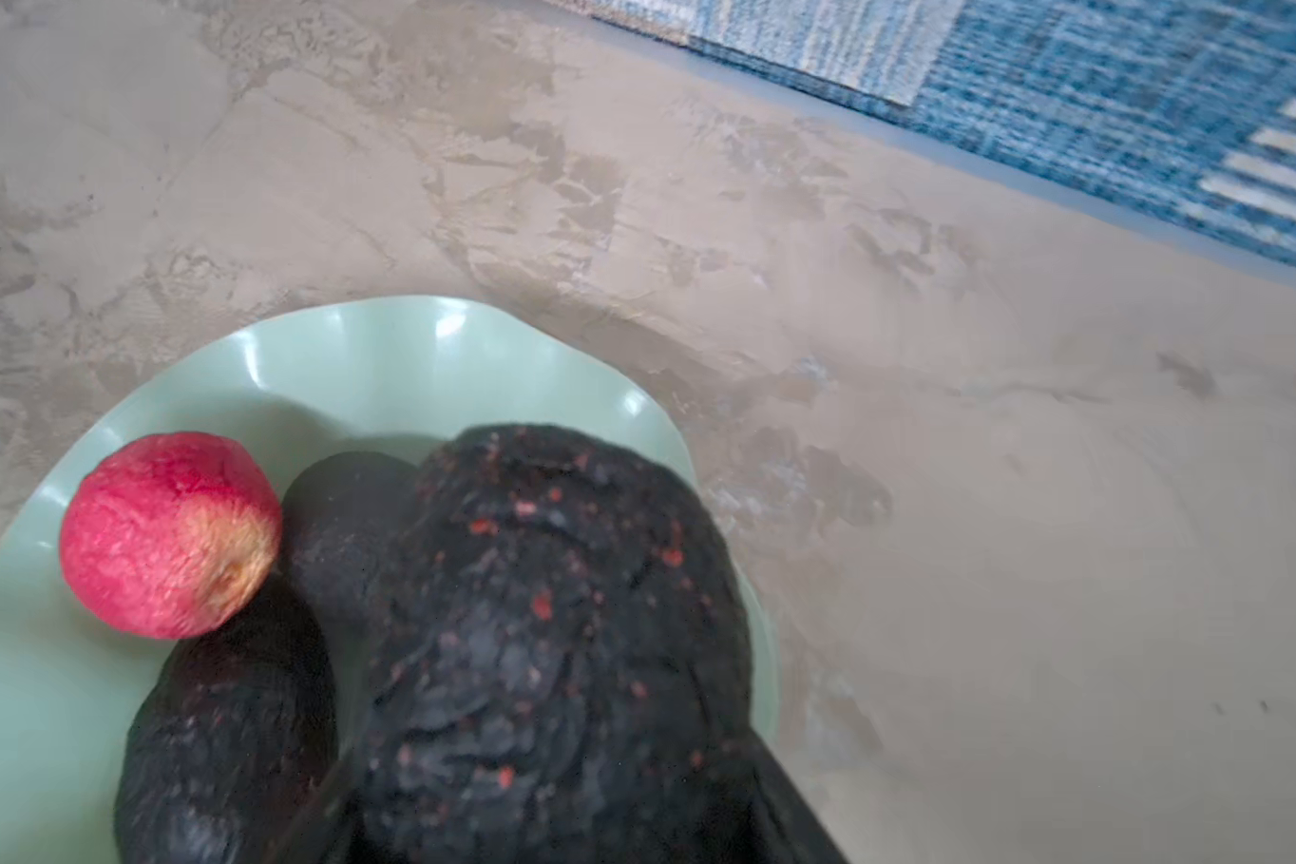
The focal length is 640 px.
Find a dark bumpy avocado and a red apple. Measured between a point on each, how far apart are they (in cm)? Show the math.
Dark bumpy avocado: at (233, 737), depth ~ 17.3 cm
Red apple: at (169, 534), depth ~ 17.1 cm
Difference in the image plane ~ 5.4 cm
Depth difference = 17.3 - 17.1 = 0.2 cm
Straight-line distance = sqrt(difference in the image plane**2 + depth difference**2) = sqrt(5.4**2 + 0.2**2) = 5.4 cm
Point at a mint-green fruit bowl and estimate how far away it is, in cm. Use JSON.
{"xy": [371, 373], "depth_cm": 23.3}
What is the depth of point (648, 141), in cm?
34.3
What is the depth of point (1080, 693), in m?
0.227
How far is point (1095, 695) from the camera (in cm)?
22.7
